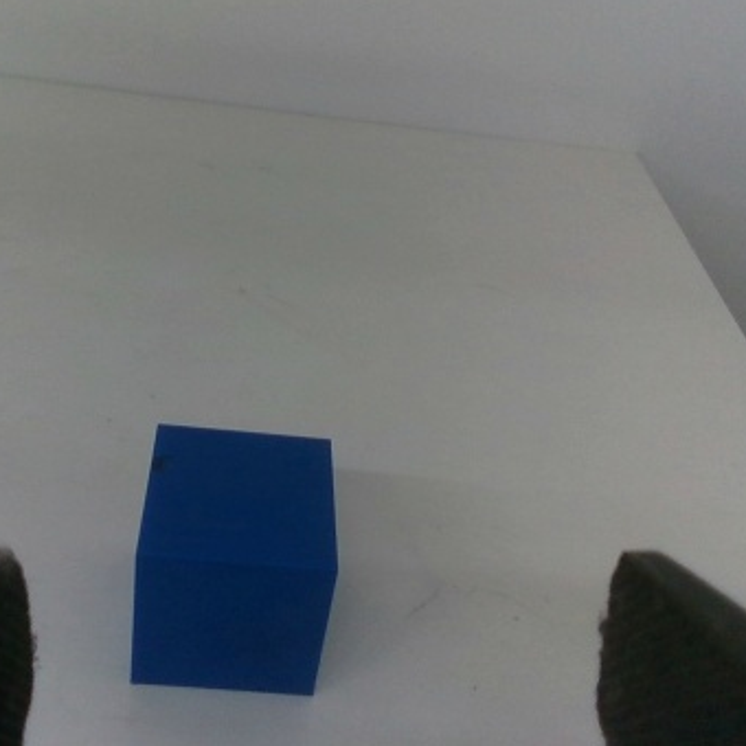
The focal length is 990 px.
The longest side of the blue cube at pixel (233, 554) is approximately 69 millimetres.
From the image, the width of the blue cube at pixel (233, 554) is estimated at 48 millimetres.
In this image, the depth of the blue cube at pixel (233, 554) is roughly 240 millimetres.
